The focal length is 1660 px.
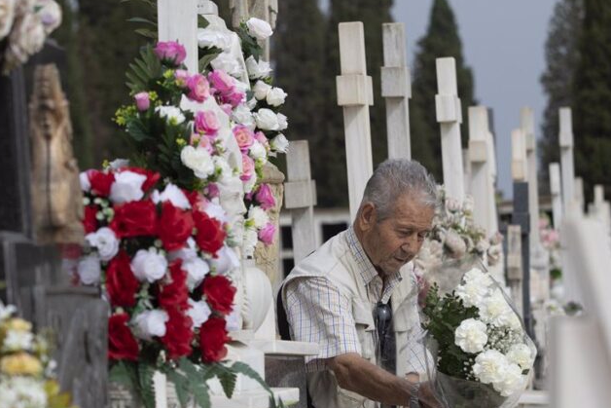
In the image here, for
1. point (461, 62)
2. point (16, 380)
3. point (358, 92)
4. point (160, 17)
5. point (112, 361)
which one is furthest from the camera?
point (461, 62)

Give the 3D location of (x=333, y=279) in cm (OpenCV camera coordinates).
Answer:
(10, 26, 574)

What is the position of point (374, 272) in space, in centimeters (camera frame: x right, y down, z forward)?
(24, 24, 592)

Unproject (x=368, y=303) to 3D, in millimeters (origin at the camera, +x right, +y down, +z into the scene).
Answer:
(225, 356, 5954)

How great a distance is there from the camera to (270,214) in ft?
19.8

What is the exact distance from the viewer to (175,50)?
425 centimetres

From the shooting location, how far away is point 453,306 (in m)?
5.39

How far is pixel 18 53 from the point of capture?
10.2ft

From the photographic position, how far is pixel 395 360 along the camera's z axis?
6333 mm

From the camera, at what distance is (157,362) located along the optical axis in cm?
373

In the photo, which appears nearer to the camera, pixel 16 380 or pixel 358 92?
pixel 16 380

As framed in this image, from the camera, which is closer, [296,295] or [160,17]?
[160,17]

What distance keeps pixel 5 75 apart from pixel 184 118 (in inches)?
39.3

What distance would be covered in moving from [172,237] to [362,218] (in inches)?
87.5

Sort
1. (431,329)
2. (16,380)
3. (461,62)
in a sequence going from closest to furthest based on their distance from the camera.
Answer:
(16,380), (431,329), (461,62)

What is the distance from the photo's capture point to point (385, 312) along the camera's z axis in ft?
20.1

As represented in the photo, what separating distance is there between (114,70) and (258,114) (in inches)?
1386

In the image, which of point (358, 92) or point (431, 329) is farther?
point (358, 92)

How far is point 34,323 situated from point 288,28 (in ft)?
141

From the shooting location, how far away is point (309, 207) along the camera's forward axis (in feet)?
26.4

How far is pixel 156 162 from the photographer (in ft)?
13.2

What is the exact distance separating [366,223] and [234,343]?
4.93ft

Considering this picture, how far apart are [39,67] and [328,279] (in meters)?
2.56
